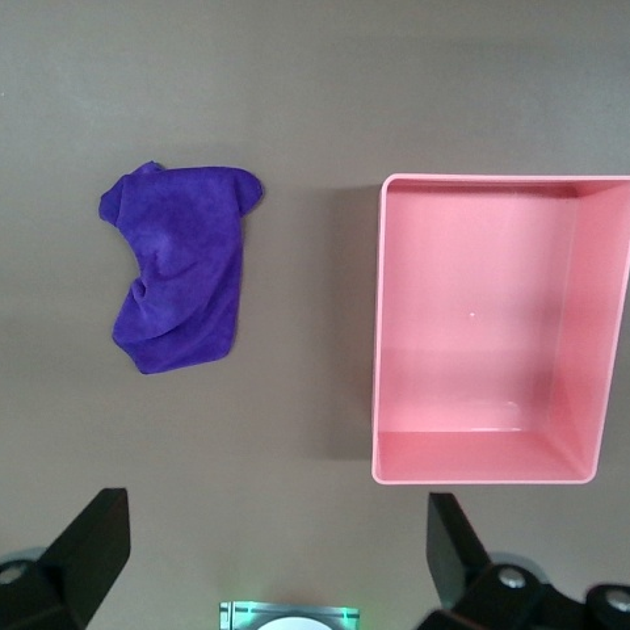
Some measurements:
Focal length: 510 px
Width-wise, the pink bin at column 504, row 269 comes in at 24.9 centimetres.
From where the picture was taken, the purple cloth at column 177, row 215 is about 54.8 centimetres away.
The pink bin at column 504, row 269 lies at roughly 58.3 centimetres from the camera.
